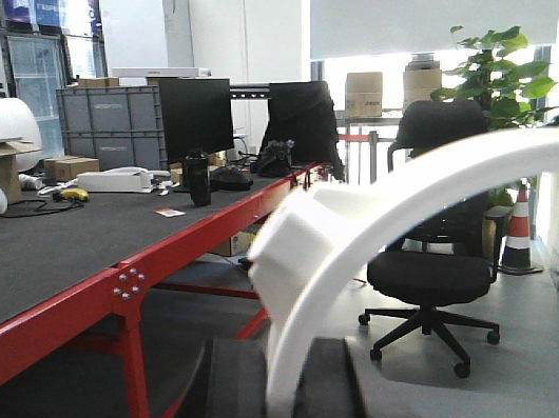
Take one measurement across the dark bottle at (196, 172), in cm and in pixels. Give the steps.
Physical size ≈ 19.9 cm
Edges: (194, 150), (199, 205)
Apparent size = sqrt((199 - 194)^2 + (205 - 150)^2) = 55 px
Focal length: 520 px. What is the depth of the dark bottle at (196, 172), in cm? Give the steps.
Depth = focal length * physical size / apparent size = 520 * 19.9 / 55 = 188.1 cm
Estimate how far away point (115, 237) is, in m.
1.564
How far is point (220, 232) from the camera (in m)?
1.819
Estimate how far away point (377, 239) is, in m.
0.086
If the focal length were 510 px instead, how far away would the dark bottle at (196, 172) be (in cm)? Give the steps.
Depth = focal length * physical size / apparent size = 510 * 19.9 / 55 = 184.5 cm
